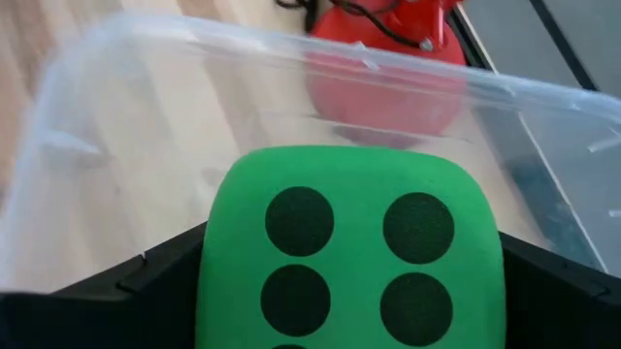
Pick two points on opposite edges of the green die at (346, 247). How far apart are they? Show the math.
Physical span ≈ 6.9 cm
Edge pixels: (204, 247), (500, 247)
Apparent span = 500 − 204 = 296 px
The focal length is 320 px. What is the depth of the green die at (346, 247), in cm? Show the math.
Depth = focal length × physical span / apparent span = 320 × 6.9 / 296 = 7.5 cm
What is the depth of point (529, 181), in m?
0.298
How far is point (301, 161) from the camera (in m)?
0.074
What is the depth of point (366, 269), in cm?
6.9
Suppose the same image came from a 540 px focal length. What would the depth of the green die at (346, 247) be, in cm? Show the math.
Depth = focal length × physical span / apparent span = 540 × 6.9 / 296 = 12.6 cm
